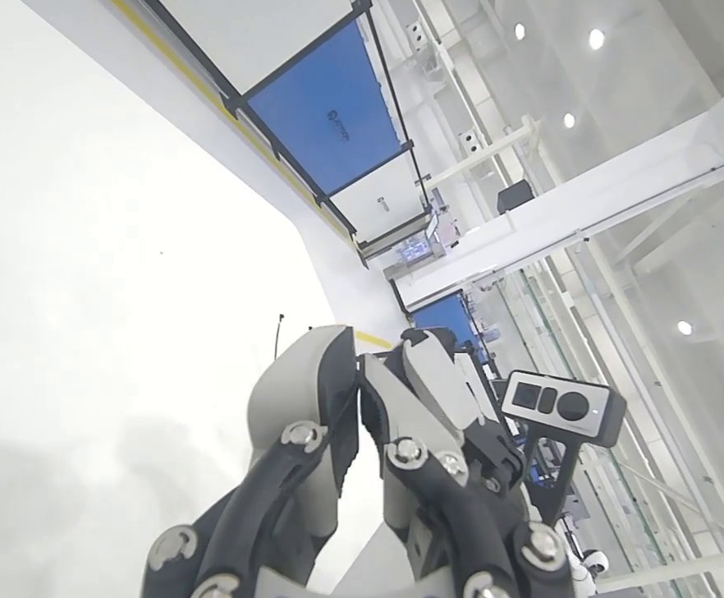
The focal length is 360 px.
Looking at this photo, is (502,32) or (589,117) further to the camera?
(502,32)

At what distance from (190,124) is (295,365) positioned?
5.390ft

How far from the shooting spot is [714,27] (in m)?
2.905

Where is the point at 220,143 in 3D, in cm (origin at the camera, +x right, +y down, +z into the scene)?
(-60.7, -64.0, 162.1)

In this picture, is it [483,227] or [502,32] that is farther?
[502,32]

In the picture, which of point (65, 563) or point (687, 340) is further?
point (687, 340)

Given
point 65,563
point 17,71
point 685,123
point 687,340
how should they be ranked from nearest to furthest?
point 65,563, point 17,71, point 685,123, point 687,340

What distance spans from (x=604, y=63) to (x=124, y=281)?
14.346 ft

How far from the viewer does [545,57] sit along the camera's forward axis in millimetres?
3978

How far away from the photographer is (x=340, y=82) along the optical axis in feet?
6.073

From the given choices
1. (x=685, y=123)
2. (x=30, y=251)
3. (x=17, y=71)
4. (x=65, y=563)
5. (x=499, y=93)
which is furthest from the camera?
(x=499, y=93)

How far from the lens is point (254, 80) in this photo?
1.724 meters

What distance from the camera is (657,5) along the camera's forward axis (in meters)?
3.027

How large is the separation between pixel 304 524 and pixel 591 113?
4539mm

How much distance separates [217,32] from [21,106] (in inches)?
62.34

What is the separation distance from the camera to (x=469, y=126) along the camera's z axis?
4.225m

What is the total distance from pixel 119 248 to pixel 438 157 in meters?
4.276

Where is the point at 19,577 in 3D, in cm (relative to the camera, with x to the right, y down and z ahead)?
(-15.5, 12.6, 14.6)

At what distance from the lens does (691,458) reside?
11.993 feet

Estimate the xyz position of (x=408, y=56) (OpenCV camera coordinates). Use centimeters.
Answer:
(46.2, -245.2, 412.9)

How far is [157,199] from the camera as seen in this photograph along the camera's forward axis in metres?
0.365

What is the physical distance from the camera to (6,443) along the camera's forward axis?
0.166 m

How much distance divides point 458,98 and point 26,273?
4.720 meters
